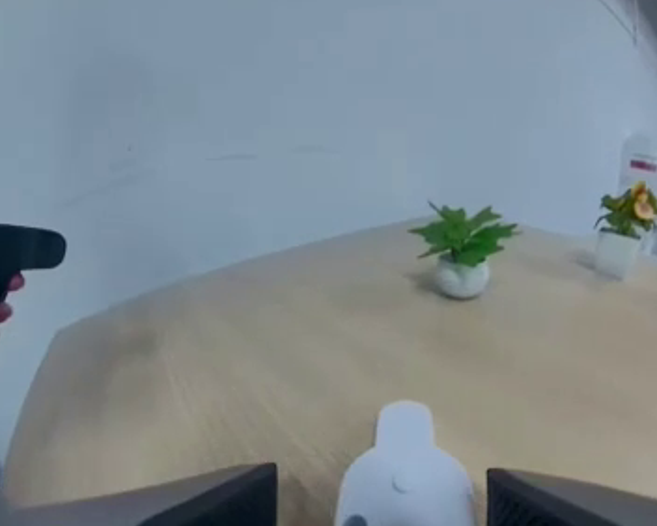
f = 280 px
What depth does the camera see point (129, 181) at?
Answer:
25.5in
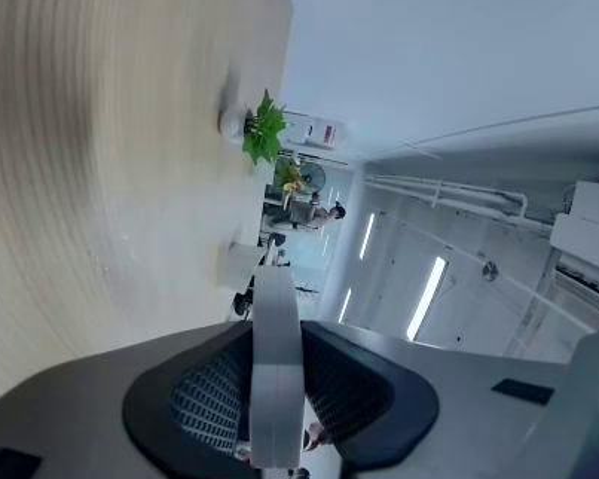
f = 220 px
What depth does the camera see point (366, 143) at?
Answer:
129.9in
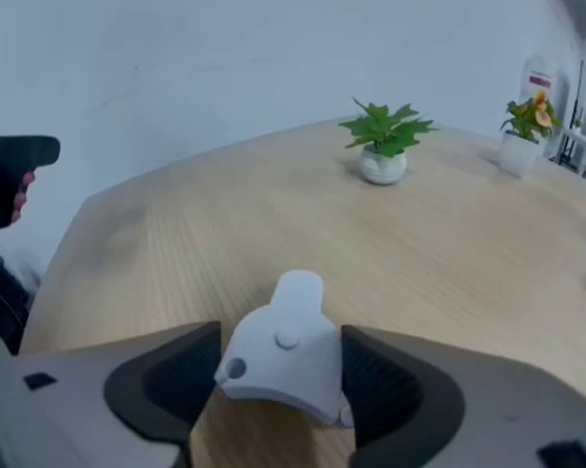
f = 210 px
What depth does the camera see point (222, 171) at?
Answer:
13.8in
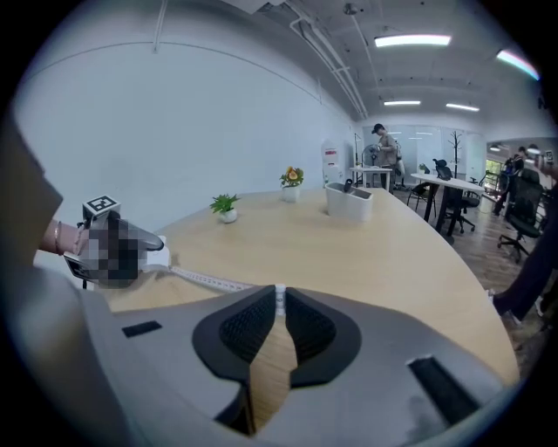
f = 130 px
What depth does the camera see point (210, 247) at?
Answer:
11.8in
